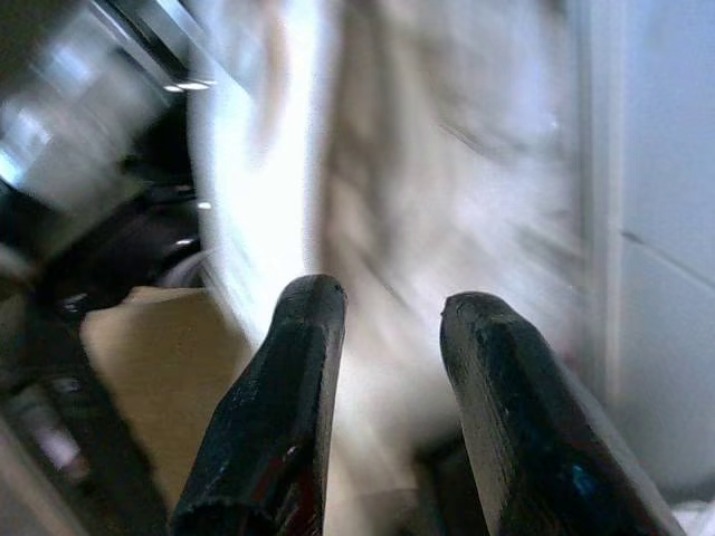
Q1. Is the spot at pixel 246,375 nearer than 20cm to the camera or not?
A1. yep

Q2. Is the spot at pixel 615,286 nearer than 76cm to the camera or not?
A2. yep

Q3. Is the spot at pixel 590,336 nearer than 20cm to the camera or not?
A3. nope

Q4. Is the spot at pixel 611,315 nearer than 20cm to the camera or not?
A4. nope

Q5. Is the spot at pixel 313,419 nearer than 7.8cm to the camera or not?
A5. yep

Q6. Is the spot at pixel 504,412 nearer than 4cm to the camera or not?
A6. nope

